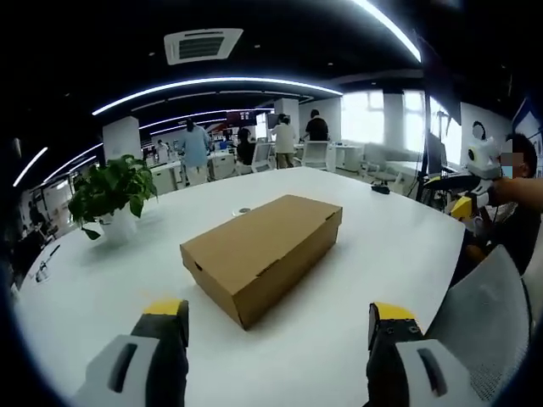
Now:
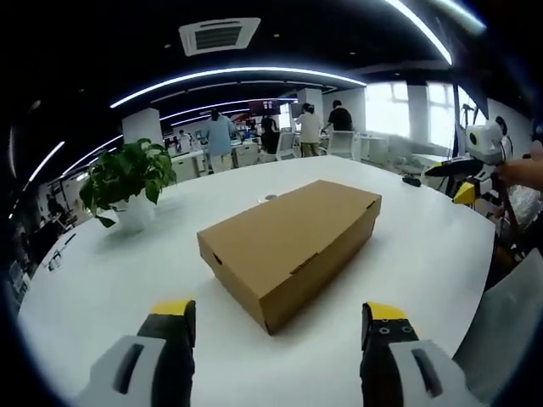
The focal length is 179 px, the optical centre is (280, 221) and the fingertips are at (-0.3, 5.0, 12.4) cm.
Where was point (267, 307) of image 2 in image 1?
[239, 304]
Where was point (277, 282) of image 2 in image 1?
[245, 283]
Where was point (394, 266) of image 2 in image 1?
[354, 269]
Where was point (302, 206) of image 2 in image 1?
[269, 220]
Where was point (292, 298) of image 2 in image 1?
[260, 297]
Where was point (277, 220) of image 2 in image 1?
[248, 233]
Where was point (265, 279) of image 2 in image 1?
[238, 280]
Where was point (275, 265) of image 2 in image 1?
[246, 269]
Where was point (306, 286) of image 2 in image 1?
[271, 288]
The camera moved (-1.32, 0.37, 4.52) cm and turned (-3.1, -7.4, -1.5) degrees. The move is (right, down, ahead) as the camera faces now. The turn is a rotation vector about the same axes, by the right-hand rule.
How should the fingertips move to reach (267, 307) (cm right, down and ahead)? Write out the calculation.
In image 1: (239, 304)
Lens distortion: too large to triangulate
Depth by eye ≈ 15.9 cm
Right of the camera ≈ -1.2 cm
Down from the camera ≈ 8.3 cm
Offset = (right, down, depth) − fingertips = (-1.2, 8.3, 15.9) − (-0.3, 5.0, 12.4) = (-0.9, 3.3, 3.5) cm
Between the fingers? no
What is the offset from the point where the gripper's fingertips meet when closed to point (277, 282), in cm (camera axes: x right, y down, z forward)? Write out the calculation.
In image 1: (245, 283)
Lens distortion: too large to triangulate
Depth by eye ≈ 15.8 cm
Right of the camera ≈ -0.3 cm
Down from the camera ≈ 5.6 cm
Offset = (right, down, depth) − fingertips = (-0.3, 5.6, 15.8) − (-0.3, 5.0, 12.4) = (0.0, 0.6, 3.4) cm
Between the fingers? no
